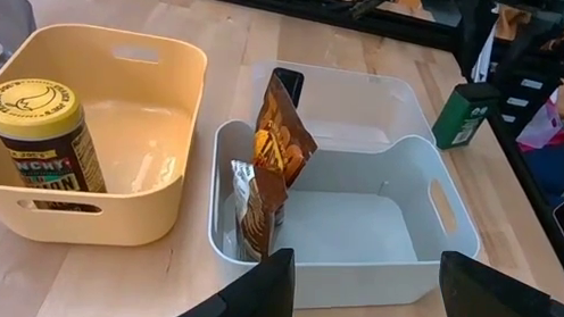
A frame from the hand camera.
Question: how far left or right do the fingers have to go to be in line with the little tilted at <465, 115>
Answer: About 6.1 in to the right.

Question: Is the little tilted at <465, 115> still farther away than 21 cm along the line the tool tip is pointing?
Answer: yes

